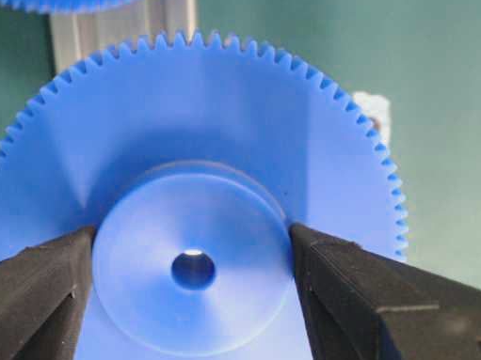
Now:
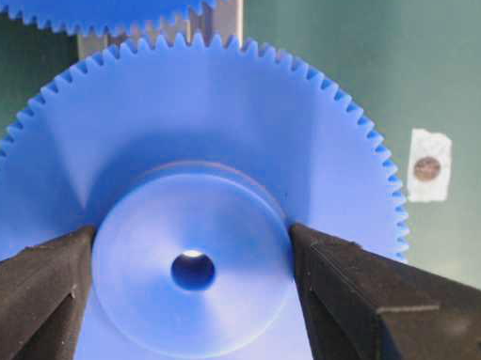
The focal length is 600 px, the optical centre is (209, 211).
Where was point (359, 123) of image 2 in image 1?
moved
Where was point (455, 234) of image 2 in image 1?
hidden
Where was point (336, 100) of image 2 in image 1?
moved
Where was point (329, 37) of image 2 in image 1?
[276, 23]
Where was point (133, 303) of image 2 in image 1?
moved
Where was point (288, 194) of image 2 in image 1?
moved
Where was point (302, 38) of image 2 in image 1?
[252, 24]
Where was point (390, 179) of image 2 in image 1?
moved
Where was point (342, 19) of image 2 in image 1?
[286, 7]
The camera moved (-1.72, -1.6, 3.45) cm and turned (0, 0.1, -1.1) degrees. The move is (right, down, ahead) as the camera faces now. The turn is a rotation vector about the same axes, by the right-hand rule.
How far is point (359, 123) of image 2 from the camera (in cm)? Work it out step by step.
In image 1: it moved, so can't triangulate
Depth by eye: about 15.9 cm
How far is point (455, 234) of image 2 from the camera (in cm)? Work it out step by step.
In image 1: hidden, so can't triangulate
Depth by eye: about 27.6 cm
